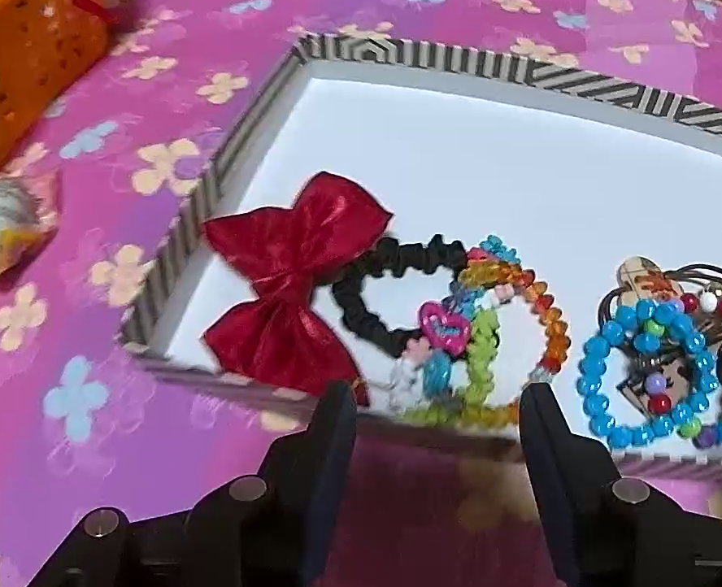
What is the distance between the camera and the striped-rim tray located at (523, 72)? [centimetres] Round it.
27cm.

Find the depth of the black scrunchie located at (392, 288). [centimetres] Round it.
22cm.

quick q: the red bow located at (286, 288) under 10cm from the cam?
No.

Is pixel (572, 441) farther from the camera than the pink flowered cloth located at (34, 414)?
No.

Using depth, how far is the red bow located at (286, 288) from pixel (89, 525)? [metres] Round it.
0.14m.

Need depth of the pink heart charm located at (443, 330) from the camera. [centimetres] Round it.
19cm.

